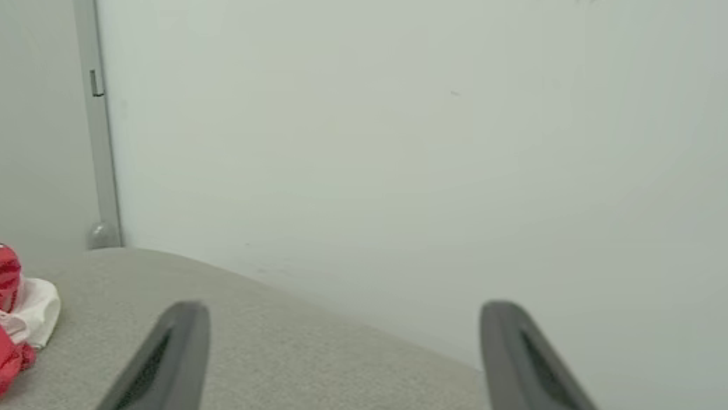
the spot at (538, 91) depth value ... 60 centimetres
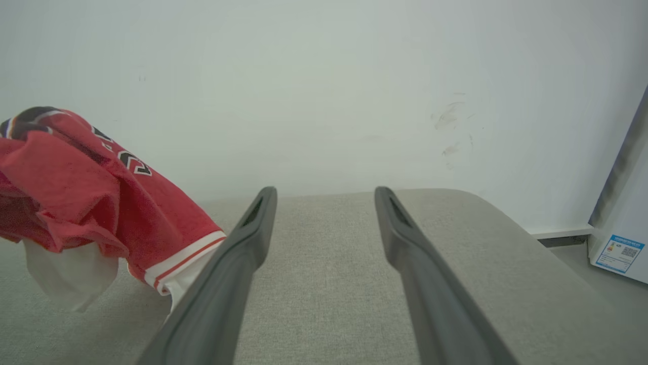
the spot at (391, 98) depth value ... 59 centimetres
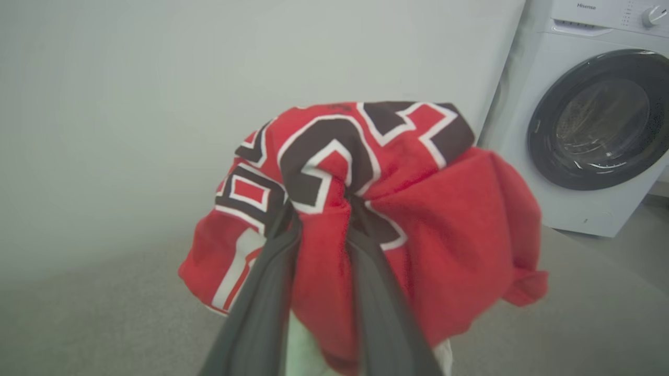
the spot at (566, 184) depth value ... 88 centimetres
